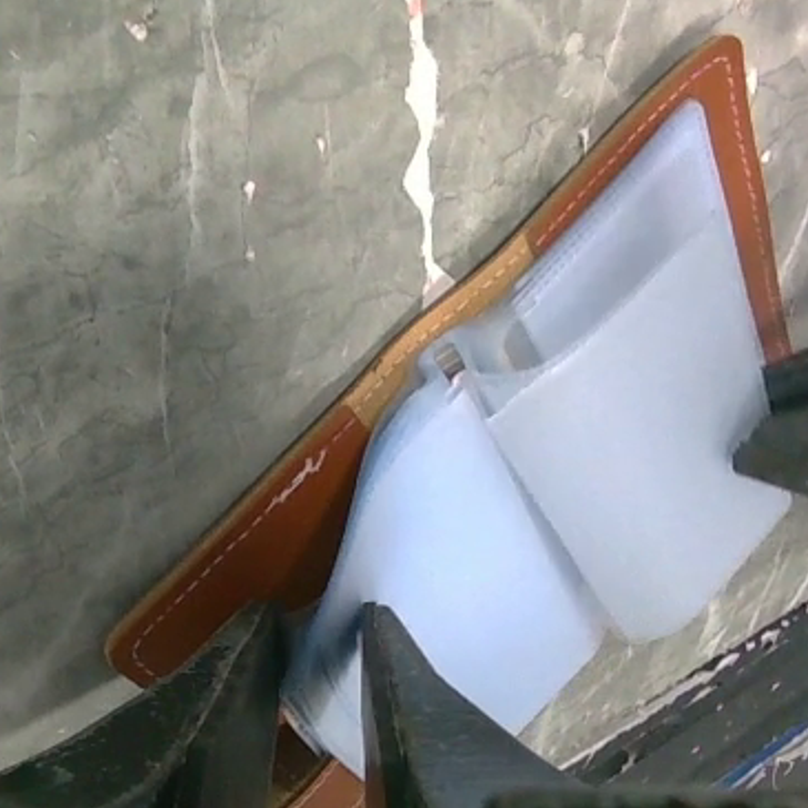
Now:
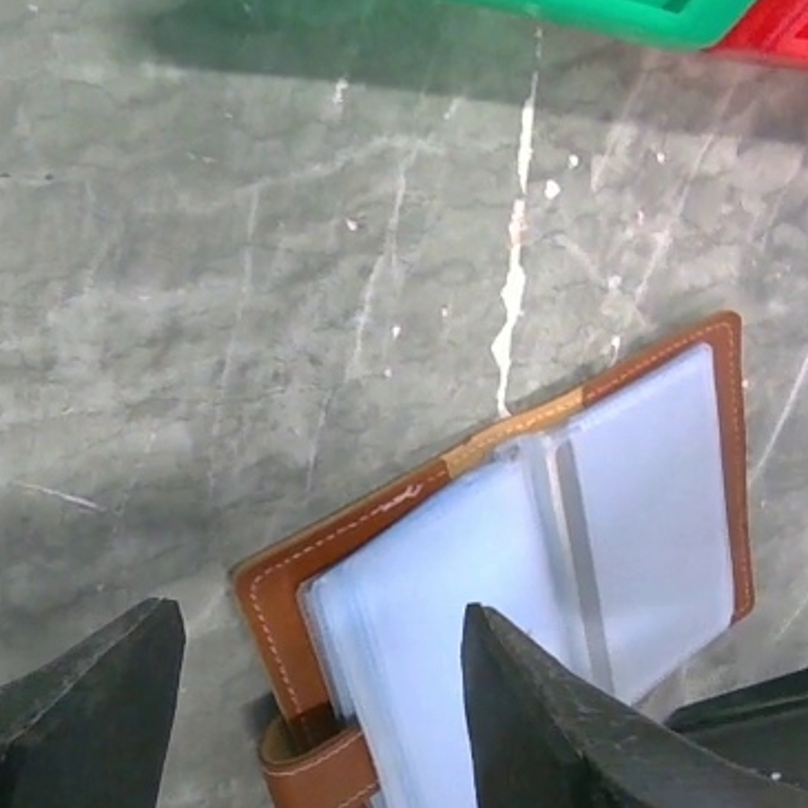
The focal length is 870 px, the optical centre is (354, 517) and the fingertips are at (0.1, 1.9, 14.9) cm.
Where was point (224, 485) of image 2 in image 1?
[40, 471]
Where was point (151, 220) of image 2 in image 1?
out of view
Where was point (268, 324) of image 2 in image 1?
[40, 223]
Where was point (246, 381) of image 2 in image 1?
[29, 319]
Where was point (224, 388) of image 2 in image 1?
out of view
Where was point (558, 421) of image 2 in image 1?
[500, 294]
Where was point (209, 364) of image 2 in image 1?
out of view
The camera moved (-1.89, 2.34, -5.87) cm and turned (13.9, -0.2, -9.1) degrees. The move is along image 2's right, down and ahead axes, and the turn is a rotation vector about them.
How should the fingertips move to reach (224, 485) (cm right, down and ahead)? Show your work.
In image 1: (40, 471)
Lens distortion: small
With the camera's turn undone = (40, 471) rotated by (-13.9, 0.2, 9.1) degrees = (35, 633)
Shift in x = 35 − 224 = -189 px
Pixels from centre = 35 − 354 = -319 px
Depth = (focal length × move right − pixels from centre × move ahead) / shift = (870 × (-1.89) − (-319) × (-5.87)) / (-189) = (-1644.3 − 1872.53) / (-189) = -3516.83 / (-189) = 18.6 cm
Right of the camera = (x − centre x) × depth / focal length = (224 − 354) × 18.6 / 870 = -2.8 cm
Down from the camera = (y − centre y) × depth / focal length = (485 − 517) × 18.6 / 870 = -0.7 cm
Offset = (right, down, depth) − fingertips = (-2.8, -0.7, 18.6) − (0.1, 1.9, 14.9) = (-2.9, -2.6, 3.7) cm
Would the fingertips close on that exact spot? no
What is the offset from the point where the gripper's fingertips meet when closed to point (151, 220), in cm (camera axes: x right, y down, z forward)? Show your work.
In image 1: out of view, so can't triangulate
Estimated depth ≈ 16.1 cm
Right of the camera = (x − centre x) × depth / focal length = (151 − 354) × 16.1 / 870 = -3.8 cm
Down from the camera = (y − centre y) × depth / focal length = (220 − 517) × 16.1 / 870 = -5.5 cm
Offset = (right, down, depth) − fingertips = (-3.8, -5.5, 16.1) − (0.1, 1.9, 14.9) = (-3.9, -7.4, 1.2) cm
Would the fingertips close on that exact spot? no
